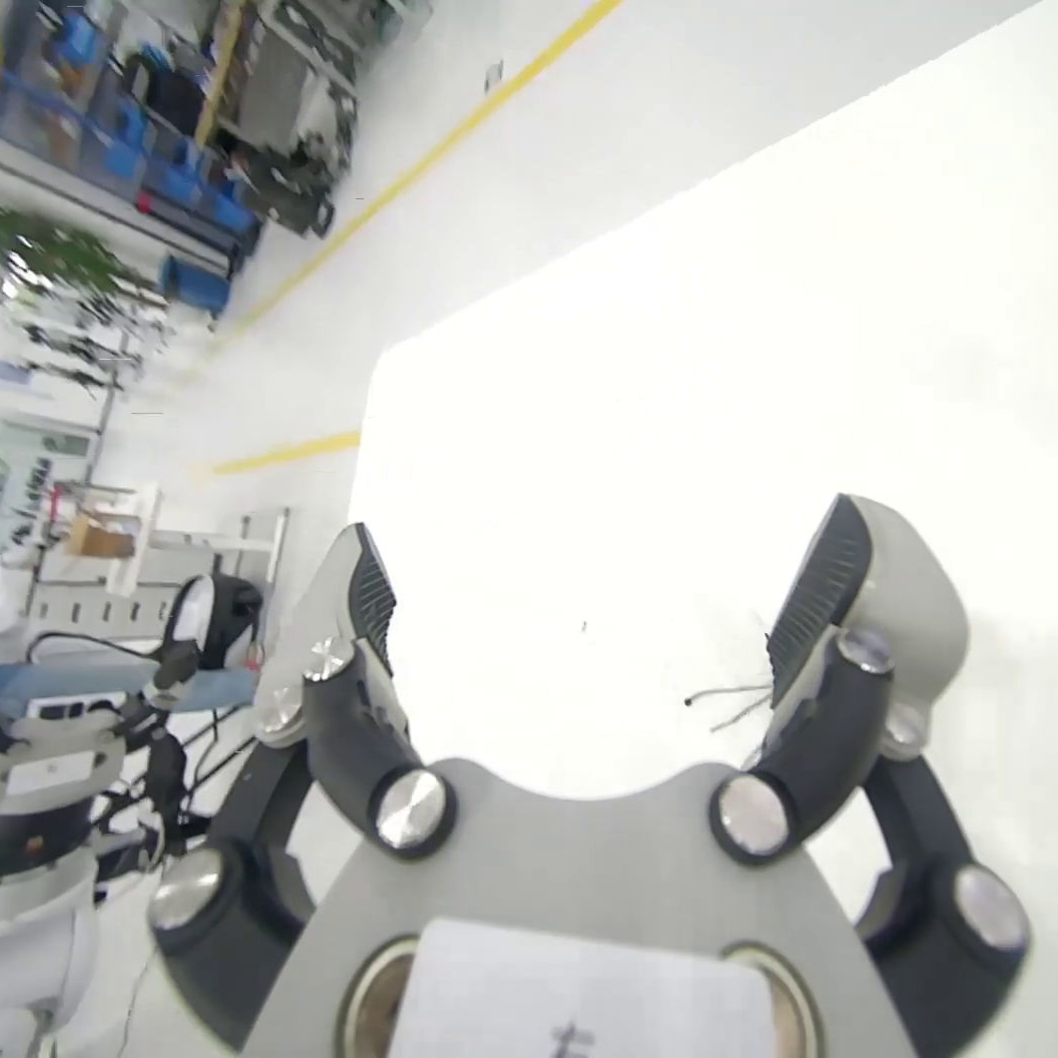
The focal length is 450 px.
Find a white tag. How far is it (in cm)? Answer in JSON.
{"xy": [488, 990], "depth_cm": 4.3}
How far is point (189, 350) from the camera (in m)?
4.919
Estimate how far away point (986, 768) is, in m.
0.215
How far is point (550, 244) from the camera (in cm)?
159.5
